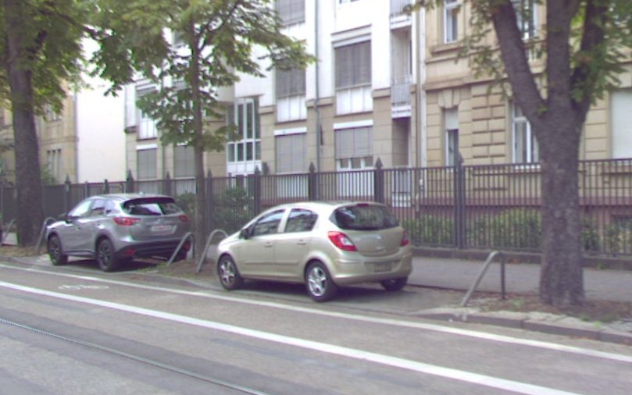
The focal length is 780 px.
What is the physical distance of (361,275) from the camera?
1157 cm

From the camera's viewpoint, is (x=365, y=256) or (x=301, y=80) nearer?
(x=365, y=256)

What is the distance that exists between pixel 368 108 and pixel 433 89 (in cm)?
351

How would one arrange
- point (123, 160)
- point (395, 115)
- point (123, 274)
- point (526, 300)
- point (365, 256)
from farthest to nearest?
point (123, 160)
point (395, 115)
point (123, 274)
point (365, 256)
point (526, 300)

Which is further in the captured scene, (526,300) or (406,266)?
(406,266)

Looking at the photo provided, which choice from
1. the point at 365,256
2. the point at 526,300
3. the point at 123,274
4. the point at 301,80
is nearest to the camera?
the point at 526,300

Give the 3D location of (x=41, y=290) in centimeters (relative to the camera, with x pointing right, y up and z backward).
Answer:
(-454, -152, -1408)

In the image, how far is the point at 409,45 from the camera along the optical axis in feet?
88.9

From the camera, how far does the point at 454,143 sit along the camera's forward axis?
2505 cm

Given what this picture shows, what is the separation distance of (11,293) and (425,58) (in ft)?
50.2

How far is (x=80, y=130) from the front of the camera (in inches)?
1917

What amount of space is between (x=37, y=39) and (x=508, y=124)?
14402 mm

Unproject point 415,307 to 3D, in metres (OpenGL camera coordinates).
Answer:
(1.39, -1.48, -10.70)

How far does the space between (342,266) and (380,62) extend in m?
16.2

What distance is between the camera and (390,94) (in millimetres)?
26366

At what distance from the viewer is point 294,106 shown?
31.0 meters

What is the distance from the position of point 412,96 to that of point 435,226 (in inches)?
351

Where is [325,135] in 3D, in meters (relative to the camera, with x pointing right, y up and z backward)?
(0.43, 2.25, -29.10)

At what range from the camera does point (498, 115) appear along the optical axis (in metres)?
22.4

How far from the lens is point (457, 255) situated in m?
16.0

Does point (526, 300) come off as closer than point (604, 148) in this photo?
Yes

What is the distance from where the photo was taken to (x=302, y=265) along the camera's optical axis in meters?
12.1

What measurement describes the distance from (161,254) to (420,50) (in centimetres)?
1174
